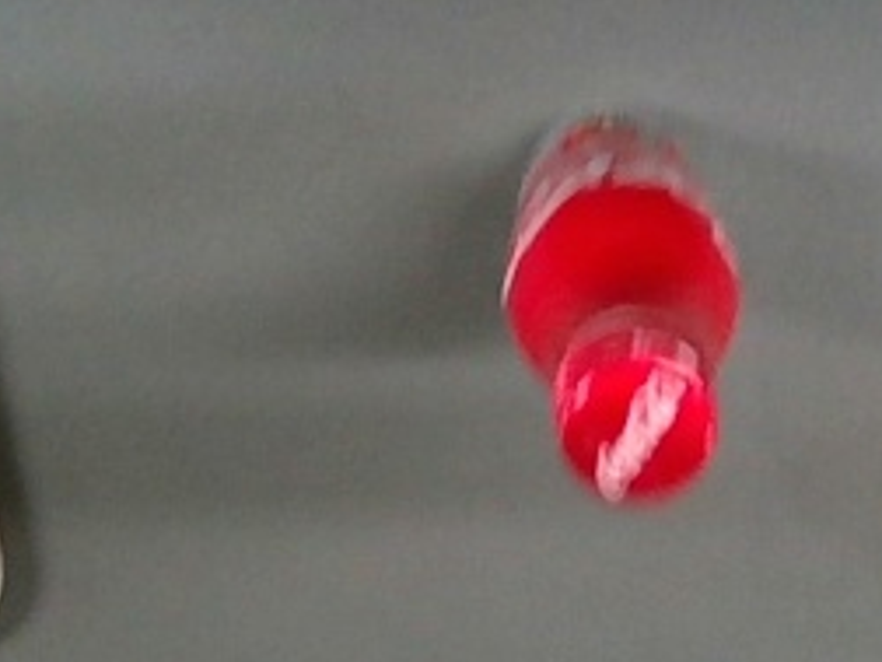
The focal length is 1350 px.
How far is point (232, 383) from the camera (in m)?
0.412
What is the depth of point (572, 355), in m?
0.231
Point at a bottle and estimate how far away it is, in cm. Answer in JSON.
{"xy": [621, 295], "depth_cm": 25.1}
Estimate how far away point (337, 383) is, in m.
0.413
